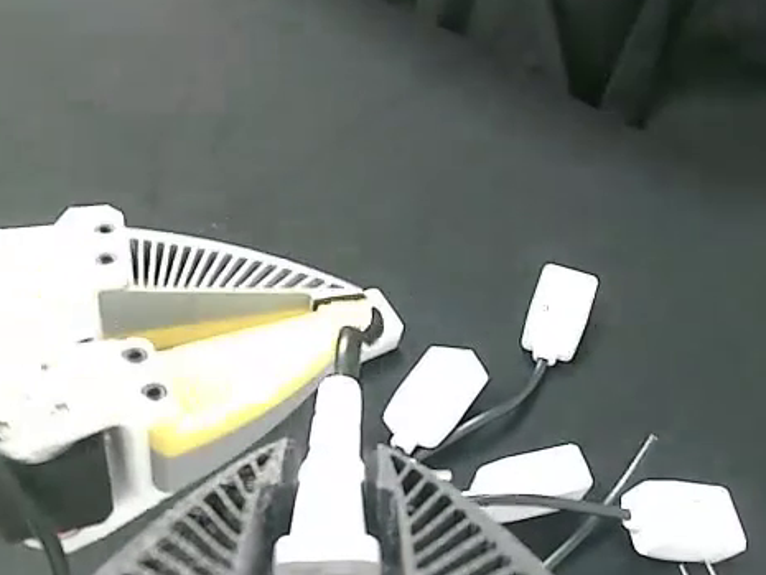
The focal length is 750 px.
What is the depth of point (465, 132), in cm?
47.1
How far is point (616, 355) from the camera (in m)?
0.38
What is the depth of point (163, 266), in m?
0.19
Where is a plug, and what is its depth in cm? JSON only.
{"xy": [565, 294], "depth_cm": 38.8}
